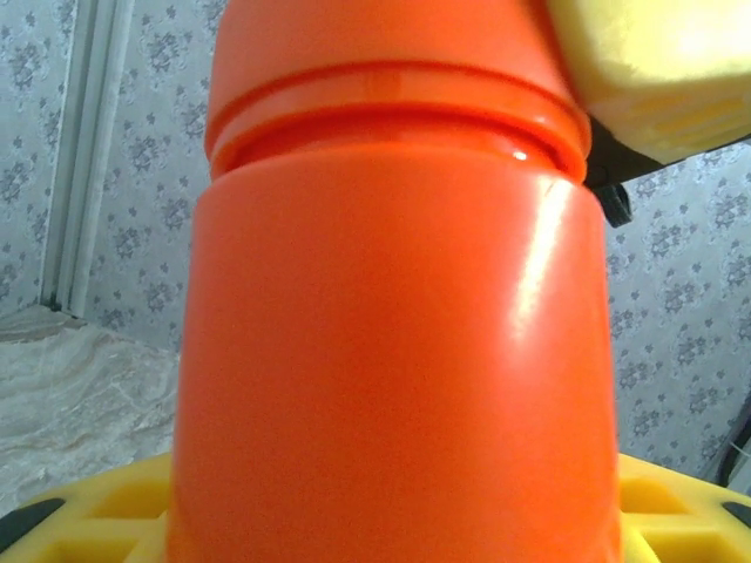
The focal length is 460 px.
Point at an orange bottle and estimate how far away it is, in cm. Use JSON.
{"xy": [397, 374], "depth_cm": 4.5}
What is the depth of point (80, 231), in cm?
63.0
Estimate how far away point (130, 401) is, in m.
0.503
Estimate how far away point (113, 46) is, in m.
0.563
